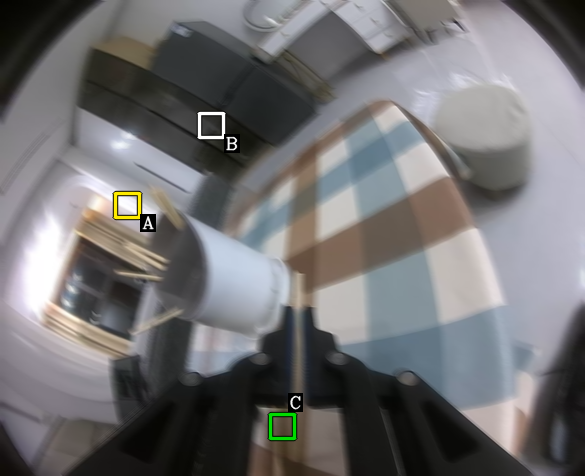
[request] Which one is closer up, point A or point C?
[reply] point C
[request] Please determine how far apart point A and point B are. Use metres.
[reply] 1.60
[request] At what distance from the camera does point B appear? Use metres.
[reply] 1.68
